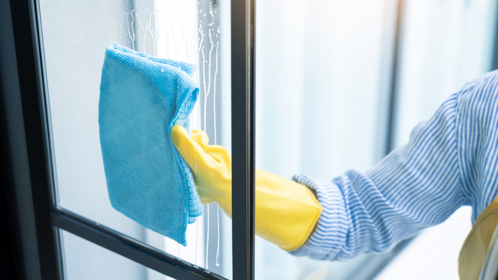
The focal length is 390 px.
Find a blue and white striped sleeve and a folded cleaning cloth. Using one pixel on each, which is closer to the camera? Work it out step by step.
Blue and white striped sleeve: pixel (389, 194), depth ≈ 55.5 cm
Folded cleaning cloth: pixel (148, 139), depth ≈ 41.2 cm
Compare the depths: 41.2 < 55.5
Closer to the camera: folded cleaning cloth
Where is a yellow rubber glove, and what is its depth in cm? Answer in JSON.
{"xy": [271, 191], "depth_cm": 50.5}
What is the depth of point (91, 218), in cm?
52.3
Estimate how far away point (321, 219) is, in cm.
52.8
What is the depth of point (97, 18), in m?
0.42
